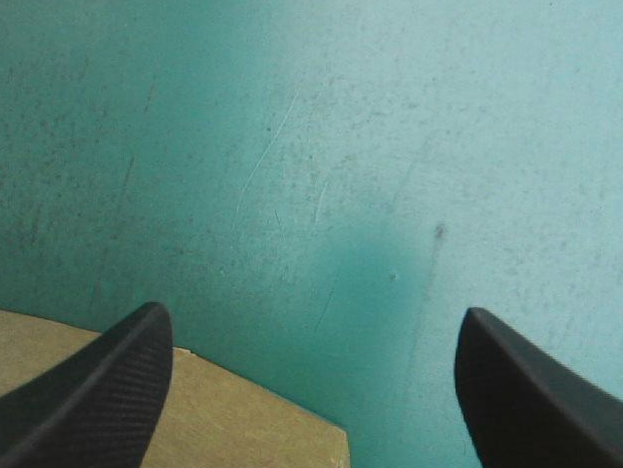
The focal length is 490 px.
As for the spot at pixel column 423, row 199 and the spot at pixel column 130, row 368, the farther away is the spot at pixel column 423, row 199.
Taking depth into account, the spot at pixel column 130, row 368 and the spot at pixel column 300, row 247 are 20 centimetres apart.
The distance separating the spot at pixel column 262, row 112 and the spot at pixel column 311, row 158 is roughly 4 centimetres.
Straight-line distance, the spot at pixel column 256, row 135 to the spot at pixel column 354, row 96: 6 centimetres.
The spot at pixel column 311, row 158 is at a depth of 30 centimetres.
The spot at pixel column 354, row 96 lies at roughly 29 centimetres from the camera.
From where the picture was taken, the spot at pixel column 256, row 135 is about 30 centimetres away.
